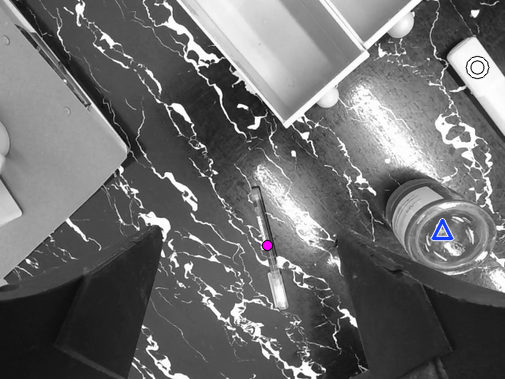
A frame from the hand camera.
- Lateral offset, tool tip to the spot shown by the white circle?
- 0.183 meters right.
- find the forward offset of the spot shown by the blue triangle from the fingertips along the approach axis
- About 0.050 meters.
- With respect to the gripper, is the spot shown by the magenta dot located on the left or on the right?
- Right.
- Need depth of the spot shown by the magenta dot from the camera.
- About 0.330 meters.
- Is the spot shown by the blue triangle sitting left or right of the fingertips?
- Right.
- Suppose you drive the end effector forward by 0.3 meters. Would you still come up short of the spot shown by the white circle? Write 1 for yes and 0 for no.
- 0
